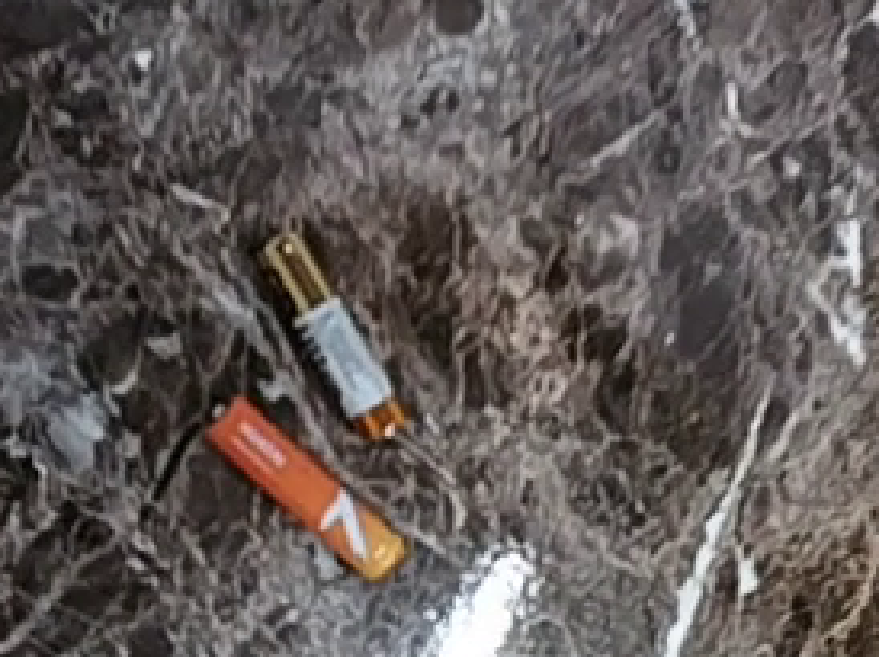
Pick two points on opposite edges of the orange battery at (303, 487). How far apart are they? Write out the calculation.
Actual size ~ 4.3 cm
Opposite edges: (223, 417), (397, 569)
Size in the image = sqrt((397 - 223)**2 + (569 - 417)**2) = 231 px
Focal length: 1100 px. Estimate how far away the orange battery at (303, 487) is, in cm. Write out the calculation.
Depth = focal length * actual size / size in the image = 1100 * 4.3 / 231 = 20.5 cm
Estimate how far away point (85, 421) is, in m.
0.193
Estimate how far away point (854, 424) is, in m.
0.273
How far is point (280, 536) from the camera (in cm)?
20.0
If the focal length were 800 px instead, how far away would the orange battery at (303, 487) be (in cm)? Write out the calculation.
Depth = focal length * actual size / size in the image = 800 * 4.3 / 231 = 14.9 cm
